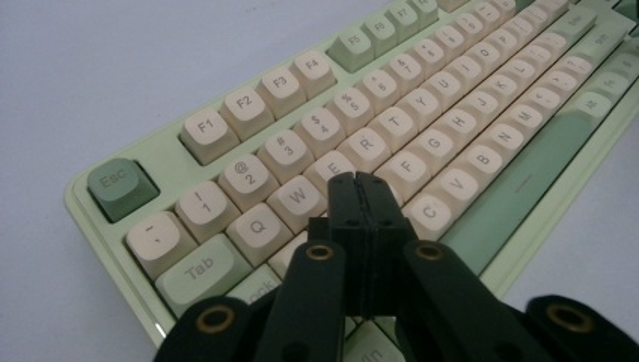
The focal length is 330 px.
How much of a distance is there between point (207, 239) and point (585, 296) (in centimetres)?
15.9

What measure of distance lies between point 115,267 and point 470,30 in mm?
203

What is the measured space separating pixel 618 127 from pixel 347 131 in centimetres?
14.0

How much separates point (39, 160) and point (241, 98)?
0.113 m

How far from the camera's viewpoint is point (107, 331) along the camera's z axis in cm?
12.5

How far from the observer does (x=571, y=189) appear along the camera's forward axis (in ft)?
0.470

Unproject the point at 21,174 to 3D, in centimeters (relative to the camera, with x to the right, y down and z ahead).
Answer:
(-14.6, -0.4, 15.9)

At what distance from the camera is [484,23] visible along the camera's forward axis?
18.6cm

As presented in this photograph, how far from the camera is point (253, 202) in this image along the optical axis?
12.3cm

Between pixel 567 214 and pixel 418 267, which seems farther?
pixel 567 214

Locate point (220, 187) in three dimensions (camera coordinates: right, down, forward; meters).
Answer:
(-0.039, 0.002, 0.127)

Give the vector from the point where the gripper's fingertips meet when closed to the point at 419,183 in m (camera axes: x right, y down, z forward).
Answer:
(0.031, -0.007, 0.020)

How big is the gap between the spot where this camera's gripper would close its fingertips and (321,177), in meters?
0.020

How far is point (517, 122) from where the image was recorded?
15.2cm

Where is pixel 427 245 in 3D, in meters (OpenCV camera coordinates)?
(0.024, 0.014, 0.072)

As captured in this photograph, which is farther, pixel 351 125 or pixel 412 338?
pixel 351 125

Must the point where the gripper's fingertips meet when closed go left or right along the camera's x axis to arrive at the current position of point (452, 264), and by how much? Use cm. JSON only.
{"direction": "right", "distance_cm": 1.7}

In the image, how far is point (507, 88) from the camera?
16.3 centimetres

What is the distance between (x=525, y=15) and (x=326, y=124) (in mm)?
154

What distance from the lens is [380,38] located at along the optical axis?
0.168 m

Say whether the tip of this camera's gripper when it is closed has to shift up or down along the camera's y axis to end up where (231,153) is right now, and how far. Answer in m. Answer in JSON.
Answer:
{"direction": "up", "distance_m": 0.019}

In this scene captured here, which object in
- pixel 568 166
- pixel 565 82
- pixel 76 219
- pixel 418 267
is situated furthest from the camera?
pixel 565 82

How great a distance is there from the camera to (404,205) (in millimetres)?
131

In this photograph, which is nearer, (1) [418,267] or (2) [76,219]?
(1) [418,267]

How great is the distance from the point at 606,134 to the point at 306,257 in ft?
0.574

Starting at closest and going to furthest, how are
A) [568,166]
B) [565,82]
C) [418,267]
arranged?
[418,267] < [568,166] < [565,82]

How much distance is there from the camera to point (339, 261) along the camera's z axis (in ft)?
0.220
